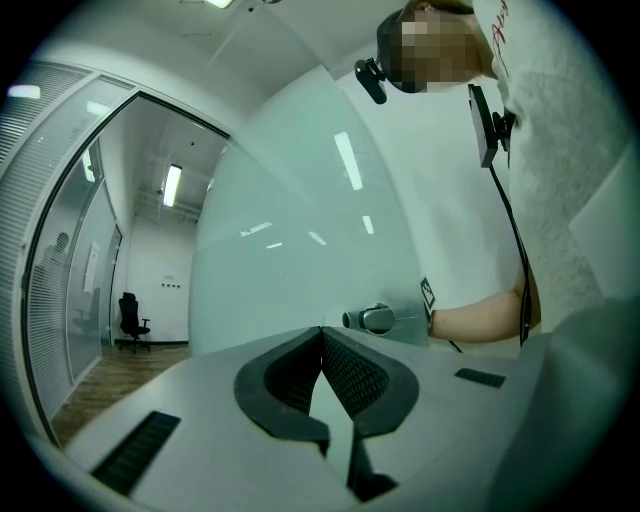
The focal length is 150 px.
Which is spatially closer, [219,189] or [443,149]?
[443,149]

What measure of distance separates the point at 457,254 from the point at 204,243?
97.1 cm

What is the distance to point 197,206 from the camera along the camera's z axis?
3.063m

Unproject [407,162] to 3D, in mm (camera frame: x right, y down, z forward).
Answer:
(277, -289, 392)

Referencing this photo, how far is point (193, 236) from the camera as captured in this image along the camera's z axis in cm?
325.0

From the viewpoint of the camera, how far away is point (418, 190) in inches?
14.31

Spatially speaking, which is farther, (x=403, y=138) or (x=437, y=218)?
(x=403, y=138)

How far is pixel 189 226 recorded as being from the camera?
10.444ft

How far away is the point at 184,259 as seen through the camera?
116.91 inches

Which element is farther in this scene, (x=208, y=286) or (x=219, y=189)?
(x=219, y=189)

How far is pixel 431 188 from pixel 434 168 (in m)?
0.071

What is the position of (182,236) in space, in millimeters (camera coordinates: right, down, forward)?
(-3413, -449, 3006)

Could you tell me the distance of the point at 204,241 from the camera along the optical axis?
64.8cm

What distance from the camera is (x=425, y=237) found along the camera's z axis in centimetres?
33.9

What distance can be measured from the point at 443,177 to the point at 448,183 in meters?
0.023

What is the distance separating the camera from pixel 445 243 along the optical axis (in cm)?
30.8

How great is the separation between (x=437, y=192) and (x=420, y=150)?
0.543 feet
